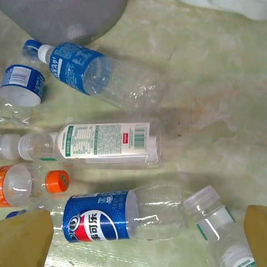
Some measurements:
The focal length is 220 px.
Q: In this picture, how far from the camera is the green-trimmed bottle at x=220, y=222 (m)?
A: 0.222 meters
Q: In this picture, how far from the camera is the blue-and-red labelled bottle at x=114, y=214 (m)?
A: 0.241 meters
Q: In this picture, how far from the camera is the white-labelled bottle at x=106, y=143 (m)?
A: 0.258 meters
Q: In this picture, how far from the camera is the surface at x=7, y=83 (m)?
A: 0.326 meters
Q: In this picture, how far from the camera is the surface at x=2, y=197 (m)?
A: 0.289 meters
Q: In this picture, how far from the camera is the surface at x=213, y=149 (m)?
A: 0.287 meters
